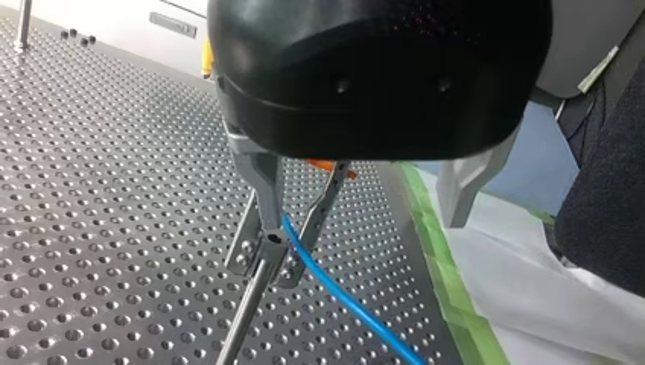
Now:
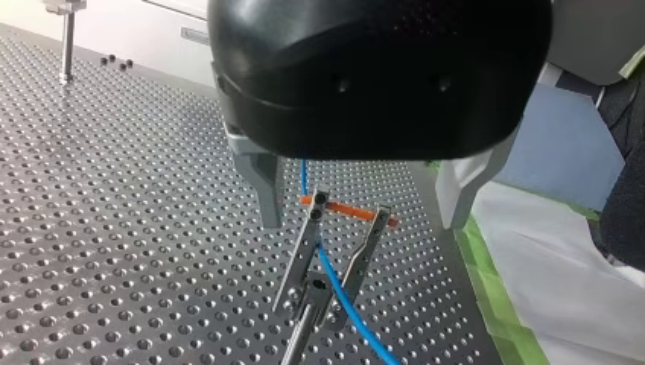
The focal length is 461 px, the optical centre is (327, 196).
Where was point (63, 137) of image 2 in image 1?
[13, 103]
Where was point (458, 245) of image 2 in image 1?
[418, 237]
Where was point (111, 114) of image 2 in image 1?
[69, 86]
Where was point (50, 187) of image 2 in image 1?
out of view
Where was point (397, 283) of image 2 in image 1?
[357, 268]
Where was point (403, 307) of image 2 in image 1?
[362, 291]
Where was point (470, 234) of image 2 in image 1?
[431, 228]
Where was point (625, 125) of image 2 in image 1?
[582, 137]
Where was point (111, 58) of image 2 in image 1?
[73, 32]
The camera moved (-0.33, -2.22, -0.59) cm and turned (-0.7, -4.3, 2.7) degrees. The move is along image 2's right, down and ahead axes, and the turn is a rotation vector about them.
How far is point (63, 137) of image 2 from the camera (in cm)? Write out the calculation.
Same point in image 1: (13, 103)
Lens distortion: small
With the camera's turn undone = (13, 103) rotated by (0.7, 4.3, -2.7) degrees = (57, 115)
Parallax in y = 115 - 137 = -22 px
Pixels from centre = 115 - 196 = -81 px
Depth = (focal length * move down - pixels from centre * move ahead) / parallax = (461 * (-2.22) - (-81) * (-0.59)) / (-22) = (-1023.42 - 47.79) / (-22) = -1071.21 / (-22) = 48.7 cm
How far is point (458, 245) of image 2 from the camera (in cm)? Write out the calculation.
Same point in image 1: (418, 237)
Lens distortion: small
With the camera's turn undone = (418, 237) rotated by (0.7, 4.3, -2.7) degrees = (456, 227)
Parallax in y = 227 - 245 = -18 px
Pixels from centre = 227 - 196 = 31 px
Depth = (focal length * move down - pixels from centre * move ahead) / parallax = (461 * (-2.22) - 31 * (-0.59)) / (-18) = (-1023.42 - (-18.29)) / (-18) = -1005.13 / (-18) = 55.8 cm
